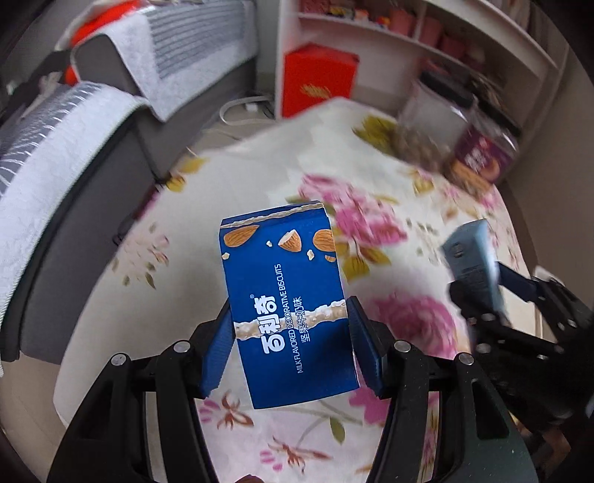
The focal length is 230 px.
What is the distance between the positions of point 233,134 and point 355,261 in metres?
0.727

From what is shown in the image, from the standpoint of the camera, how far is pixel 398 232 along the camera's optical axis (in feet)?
0.847

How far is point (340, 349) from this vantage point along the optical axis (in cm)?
9.8

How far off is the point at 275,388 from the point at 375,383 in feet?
0.165

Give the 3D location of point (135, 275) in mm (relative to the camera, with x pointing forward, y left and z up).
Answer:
(205, 172, -33)

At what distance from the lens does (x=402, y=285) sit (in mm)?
224

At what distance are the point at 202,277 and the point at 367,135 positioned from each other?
0.345m

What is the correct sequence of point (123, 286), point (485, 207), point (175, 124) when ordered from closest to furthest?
point (123, 286)
point (485, 207)
point (175, 124)

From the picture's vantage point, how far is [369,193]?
28.9 centimetres

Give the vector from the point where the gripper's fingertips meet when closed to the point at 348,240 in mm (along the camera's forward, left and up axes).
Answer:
(115, -61, 40)

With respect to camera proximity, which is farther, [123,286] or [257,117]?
[257,117]

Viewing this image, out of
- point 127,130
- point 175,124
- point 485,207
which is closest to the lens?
point 485,207

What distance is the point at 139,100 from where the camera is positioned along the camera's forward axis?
0.311 metres

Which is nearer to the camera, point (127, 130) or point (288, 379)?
point (288, 379)

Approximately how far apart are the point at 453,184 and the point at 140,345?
0.497 meters

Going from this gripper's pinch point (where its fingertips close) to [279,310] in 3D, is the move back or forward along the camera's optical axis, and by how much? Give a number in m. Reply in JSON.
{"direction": "back", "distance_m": 0.029}

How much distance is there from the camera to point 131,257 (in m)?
0.215

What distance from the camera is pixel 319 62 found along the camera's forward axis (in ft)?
1.978

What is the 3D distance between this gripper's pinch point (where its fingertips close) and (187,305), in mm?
123

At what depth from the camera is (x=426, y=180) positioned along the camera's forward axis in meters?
0.311

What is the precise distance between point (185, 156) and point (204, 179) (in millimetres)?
495

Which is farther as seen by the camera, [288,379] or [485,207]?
[485,207]

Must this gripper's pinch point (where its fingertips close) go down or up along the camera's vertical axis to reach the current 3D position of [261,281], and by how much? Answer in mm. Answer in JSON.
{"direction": "up", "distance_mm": 18}

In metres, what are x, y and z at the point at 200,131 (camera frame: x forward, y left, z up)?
(0.687, 0.326, 0.402)

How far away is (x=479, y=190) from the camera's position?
0.293 meters

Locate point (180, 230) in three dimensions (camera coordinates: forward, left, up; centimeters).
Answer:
(23.8, 12.8, 1.7)

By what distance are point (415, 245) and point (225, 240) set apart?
9.14 inches
